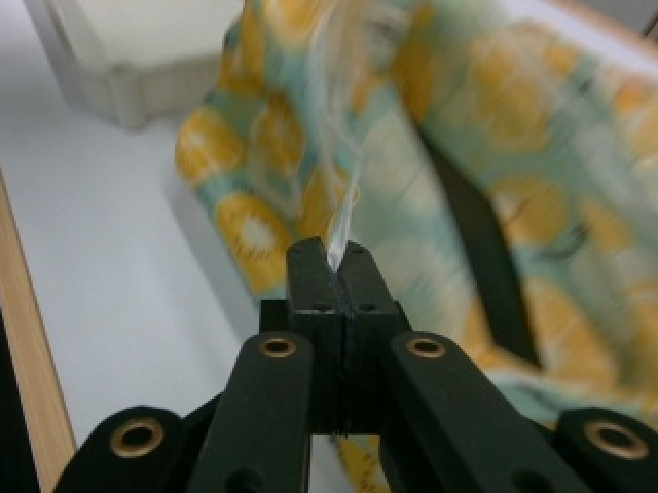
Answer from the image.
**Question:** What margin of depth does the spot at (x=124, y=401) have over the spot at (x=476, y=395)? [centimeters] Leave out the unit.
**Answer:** 10.4

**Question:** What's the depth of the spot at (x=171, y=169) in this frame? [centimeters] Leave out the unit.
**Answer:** 24.5

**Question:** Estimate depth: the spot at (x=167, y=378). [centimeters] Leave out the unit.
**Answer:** 17.4

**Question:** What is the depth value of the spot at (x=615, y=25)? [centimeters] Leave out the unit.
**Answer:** 48.5

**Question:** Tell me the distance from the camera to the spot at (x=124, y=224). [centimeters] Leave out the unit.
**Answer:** 21.7

